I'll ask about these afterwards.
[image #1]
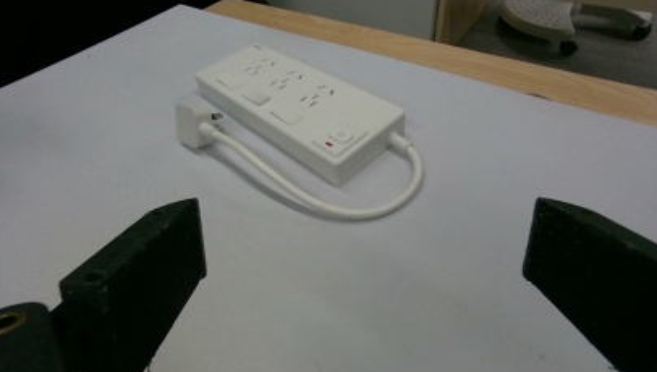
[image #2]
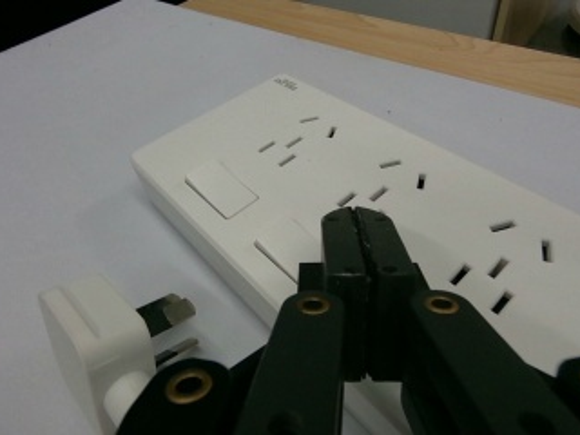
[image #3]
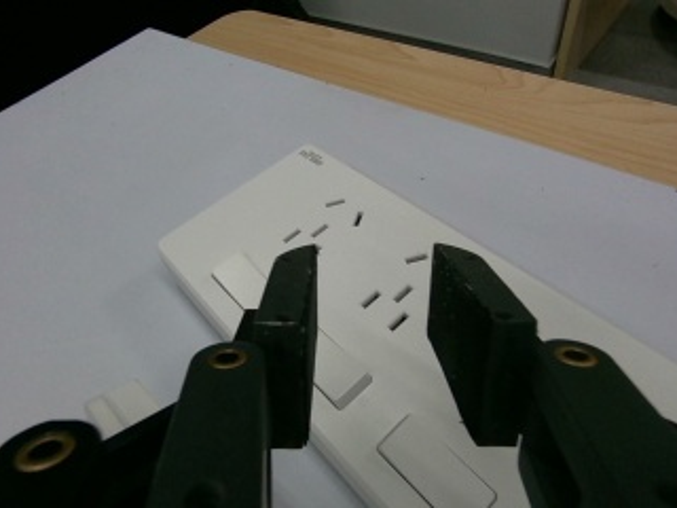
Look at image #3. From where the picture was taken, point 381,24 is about fifty-seven inches away.
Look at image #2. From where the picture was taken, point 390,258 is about three inches away.
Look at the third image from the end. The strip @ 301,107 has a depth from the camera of twelve inches.
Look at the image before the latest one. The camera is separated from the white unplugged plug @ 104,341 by four inches.
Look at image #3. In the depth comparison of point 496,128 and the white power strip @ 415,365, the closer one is the white power strip @ 415,365.
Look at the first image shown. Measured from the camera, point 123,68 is eighteen inches away.
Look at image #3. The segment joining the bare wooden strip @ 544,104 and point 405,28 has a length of fifty inches.
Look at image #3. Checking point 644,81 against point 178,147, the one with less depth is point 178,147.
